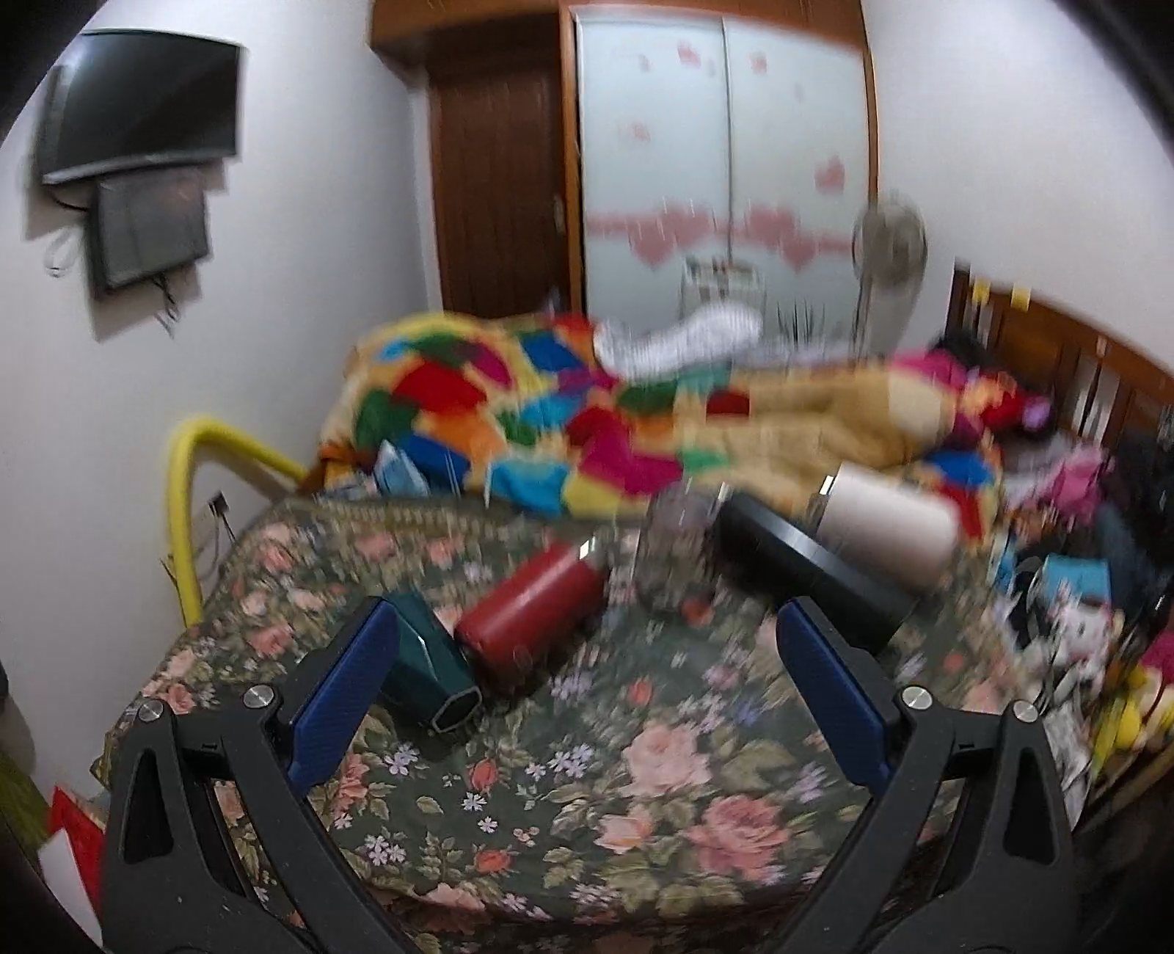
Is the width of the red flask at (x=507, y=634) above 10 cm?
no

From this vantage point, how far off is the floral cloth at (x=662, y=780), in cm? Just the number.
23.8

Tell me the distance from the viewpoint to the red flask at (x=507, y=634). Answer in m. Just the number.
0.285

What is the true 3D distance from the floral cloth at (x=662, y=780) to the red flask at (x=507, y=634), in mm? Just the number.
143

